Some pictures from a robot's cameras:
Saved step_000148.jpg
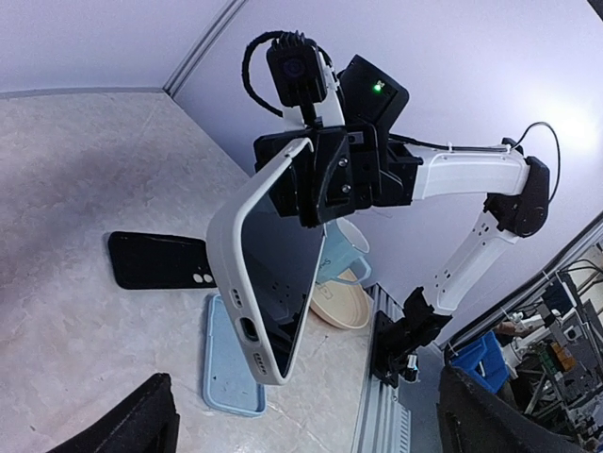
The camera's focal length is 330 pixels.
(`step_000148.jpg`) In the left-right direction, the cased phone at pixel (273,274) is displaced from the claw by twelve millimetres to the left.
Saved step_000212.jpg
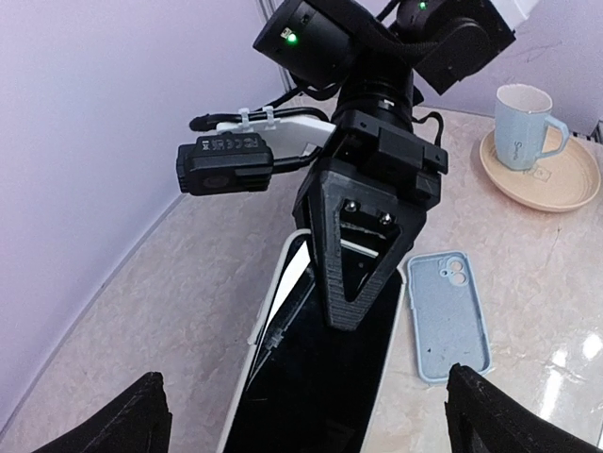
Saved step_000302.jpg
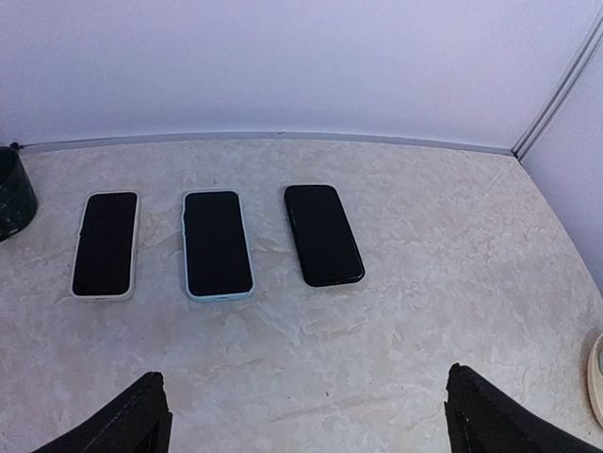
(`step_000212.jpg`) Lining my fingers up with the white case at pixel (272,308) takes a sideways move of sixteen millimetres to the left.
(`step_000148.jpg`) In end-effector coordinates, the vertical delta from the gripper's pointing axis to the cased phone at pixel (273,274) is nineteen millimetres up.
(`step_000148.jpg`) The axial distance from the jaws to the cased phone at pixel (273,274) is thirty-eight millimetres.
